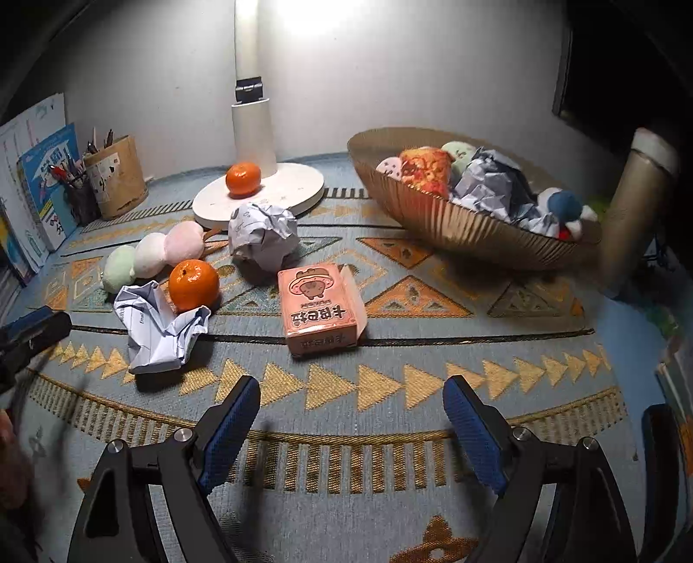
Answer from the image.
**Question:** Of the point at (368, 134) and the point at (269, 444), which has the smaller depth?
**Answer:** The nearer one is the point at (269, 444).

**Question:** Let me know the depth of the point at (206, 265). Use cm.
**Answer:** Its depth is about 16.5 centimetres.

**Question:** Depth-wise, which is further back, the point at (483, 110) or the point at (496, 186)?
**Answer:** It would be the point at (483, 110).

**Question:** From where this photo was taken, how far away is the point at (302, 285), in cm?
**Answer:** Somewhere near 16.5 centimetres.

**Question:** From the camera, how far is the point at (241, 390), in cm?
**Answer:** It's roughly 9.8 centimetres from the lens.

